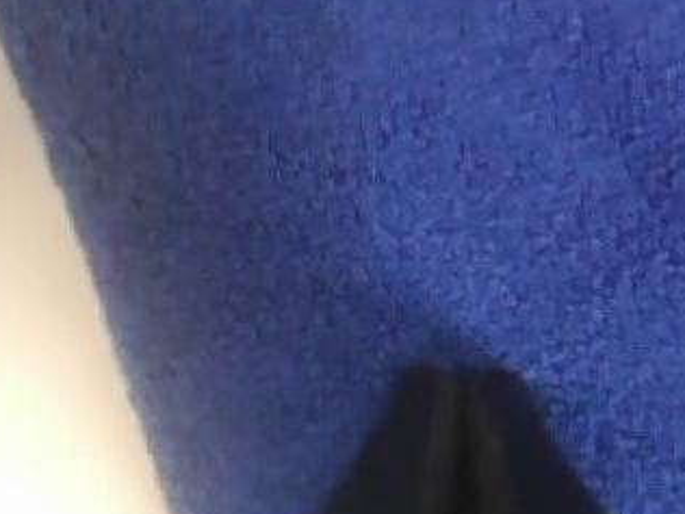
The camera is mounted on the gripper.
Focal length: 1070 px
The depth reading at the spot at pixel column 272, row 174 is 11.2 cm.
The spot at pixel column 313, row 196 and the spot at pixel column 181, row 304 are 1.9 cm apart.
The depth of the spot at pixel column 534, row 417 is 10.6 cm.
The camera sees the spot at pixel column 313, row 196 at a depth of 11.2 cm.
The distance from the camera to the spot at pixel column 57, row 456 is 12.9 cm.
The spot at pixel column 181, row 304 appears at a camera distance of 11.7 cm.
